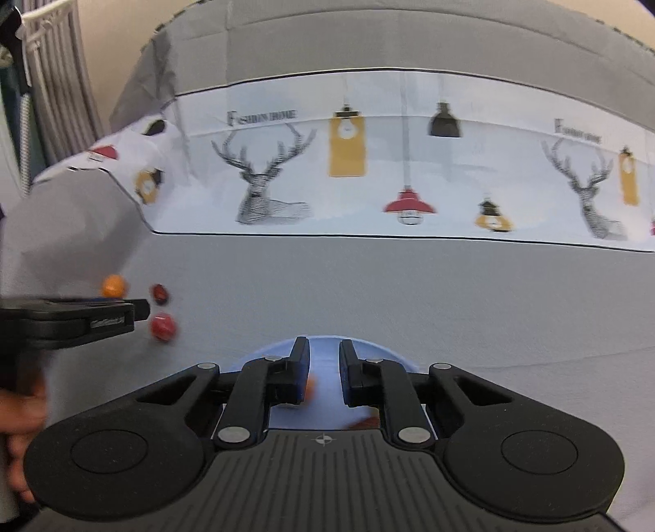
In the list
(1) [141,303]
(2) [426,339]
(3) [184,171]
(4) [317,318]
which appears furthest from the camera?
(3) [184,171]

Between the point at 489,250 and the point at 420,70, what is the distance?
1.057 ft

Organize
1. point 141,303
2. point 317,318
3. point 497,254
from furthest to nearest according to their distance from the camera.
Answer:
point 497,254, point 317,318, point 141,303

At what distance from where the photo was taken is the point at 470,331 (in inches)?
11.23

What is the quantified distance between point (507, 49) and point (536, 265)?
39.6 cm

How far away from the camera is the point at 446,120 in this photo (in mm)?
436

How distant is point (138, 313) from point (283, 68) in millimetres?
463

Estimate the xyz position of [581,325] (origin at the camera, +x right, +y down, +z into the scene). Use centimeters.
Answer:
(30.1, 6.1, 26.1)

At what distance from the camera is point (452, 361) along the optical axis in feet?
0.859

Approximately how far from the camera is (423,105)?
1.432ft

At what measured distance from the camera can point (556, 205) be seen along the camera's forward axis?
0.415 meters

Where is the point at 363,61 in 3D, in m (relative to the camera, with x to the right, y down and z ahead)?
(0.066, -0.364, 0.428)

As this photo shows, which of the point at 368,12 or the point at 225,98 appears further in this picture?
the point at 225,98

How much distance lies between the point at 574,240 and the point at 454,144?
261 millimetres

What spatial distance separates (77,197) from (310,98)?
411mm

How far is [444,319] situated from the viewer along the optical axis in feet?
0.989

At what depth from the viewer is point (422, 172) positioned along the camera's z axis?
1.513ft

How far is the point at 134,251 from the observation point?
0.425 meters

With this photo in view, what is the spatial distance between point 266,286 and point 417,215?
0.246 m

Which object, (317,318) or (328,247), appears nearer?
(317,318)

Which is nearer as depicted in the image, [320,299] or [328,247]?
[320,299]

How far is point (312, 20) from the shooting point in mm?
403

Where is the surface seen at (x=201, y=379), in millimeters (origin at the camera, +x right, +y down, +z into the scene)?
(-37, 31, 81)
